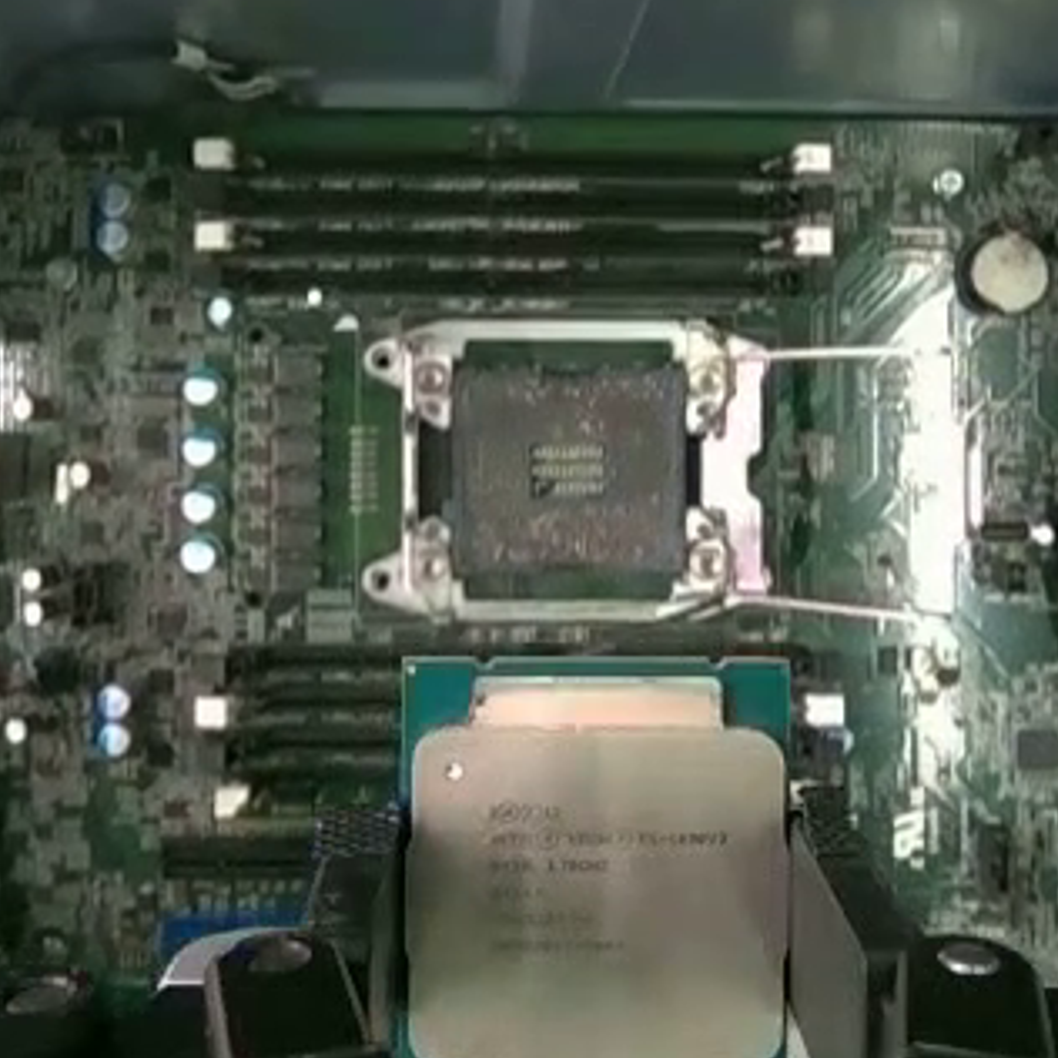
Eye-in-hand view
[request] Given that the chip at column 564, row 457 won't move, must the motherboard at column 369, row 390 go left or right to reach it?
[reply] right
[request] The chip at column 564, row 457 wider than 0.09 m? True or false?
[reply] False
